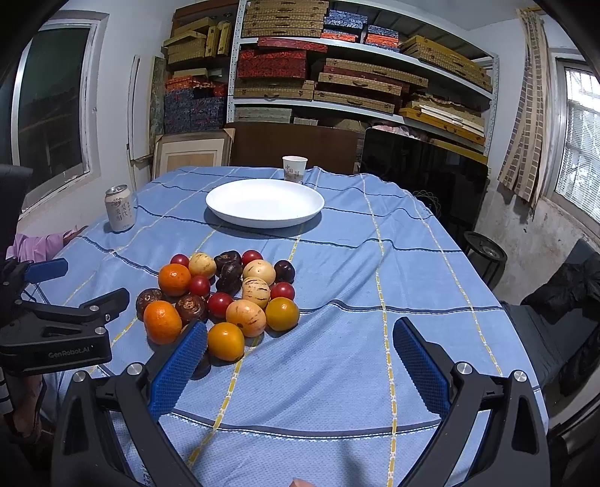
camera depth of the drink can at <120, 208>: 35.8cm
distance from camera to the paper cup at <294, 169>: 62.6cm
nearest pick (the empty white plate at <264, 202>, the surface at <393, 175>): the empty white plate at <264, 202>
